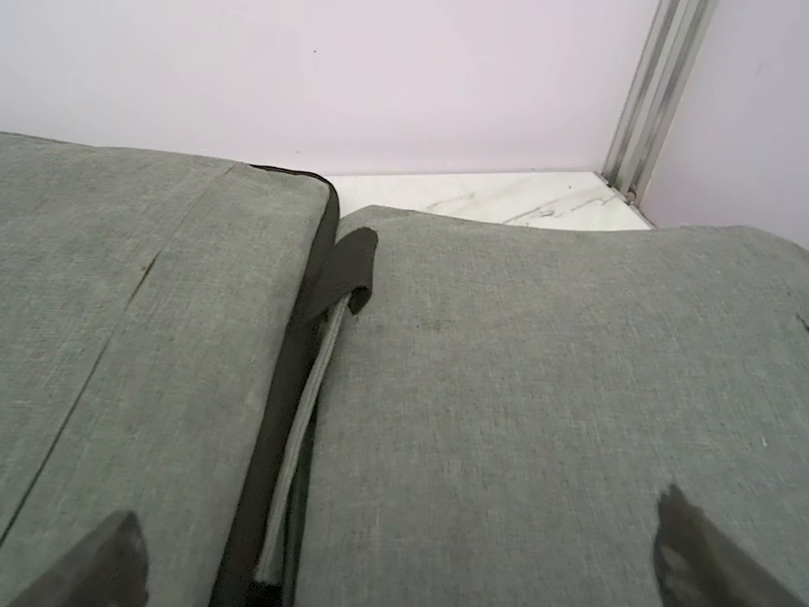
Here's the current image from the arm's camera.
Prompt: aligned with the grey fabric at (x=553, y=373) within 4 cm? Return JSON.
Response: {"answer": false}

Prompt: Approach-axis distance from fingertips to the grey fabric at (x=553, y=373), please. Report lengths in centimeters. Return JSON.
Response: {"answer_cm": 12.1}

